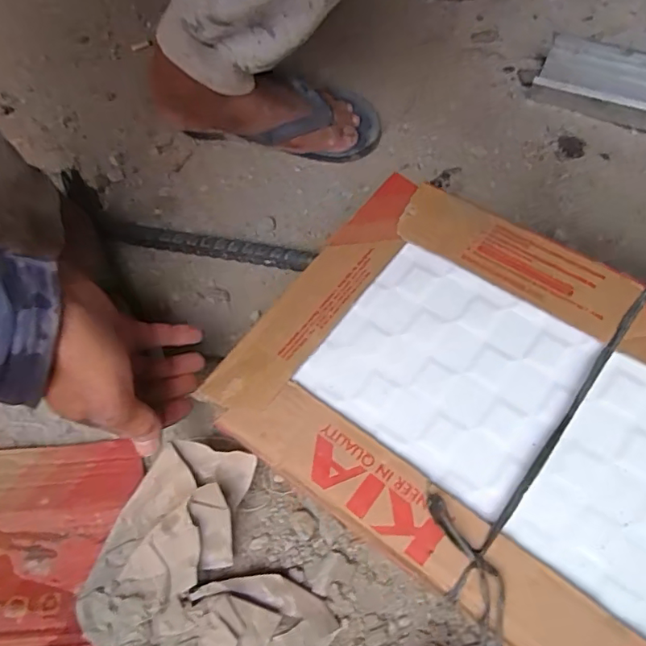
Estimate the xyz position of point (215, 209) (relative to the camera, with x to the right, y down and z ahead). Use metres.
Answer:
(-0.114, -0.121, 0.622)

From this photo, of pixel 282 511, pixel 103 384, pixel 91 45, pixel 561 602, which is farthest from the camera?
pixel 91 45

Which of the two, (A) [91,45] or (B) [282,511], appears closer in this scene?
(B) [282,511]

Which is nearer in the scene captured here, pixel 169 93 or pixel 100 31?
pixel 169 93

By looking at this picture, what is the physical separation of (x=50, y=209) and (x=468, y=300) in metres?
0.36

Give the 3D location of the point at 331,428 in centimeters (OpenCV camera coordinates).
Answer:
(0.8, 7.6, 36.5)

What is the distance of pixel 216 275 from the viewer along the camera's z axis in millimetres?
572

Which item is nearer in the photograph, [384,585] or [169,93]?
[384,585]

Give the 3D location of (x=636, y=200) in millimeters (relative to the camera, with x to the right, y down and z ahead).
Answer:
(359, -137, 582)

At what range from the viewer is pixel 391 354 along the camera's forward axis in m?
0.39

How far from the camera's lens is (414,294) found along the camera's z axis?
1.337 feet

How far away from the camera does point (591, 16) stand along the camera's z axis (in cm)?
78.7

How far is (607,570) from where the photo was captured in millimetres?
285

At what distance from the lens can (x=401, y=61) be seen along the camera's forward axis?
76.0 centimetres

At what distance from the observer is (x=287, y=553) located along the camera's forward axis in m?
0.42

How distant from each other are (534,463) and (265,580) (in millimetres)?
223

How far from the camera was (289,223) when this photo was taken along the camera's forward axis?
603 mm

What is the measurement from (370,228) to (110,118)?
45.8 cm

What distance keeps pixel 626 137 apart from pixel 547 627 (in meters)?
0.59

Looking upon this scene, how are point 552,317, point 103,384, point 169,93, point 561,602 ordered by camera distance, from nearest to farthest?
point 561,602, point 103,384, point 552,317, point 169,93

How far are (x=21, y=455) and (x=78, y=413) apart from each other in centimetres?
19.8

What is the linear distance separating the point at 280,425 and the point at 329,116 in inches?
16.13

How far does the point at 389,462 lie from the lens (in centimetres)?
34.2
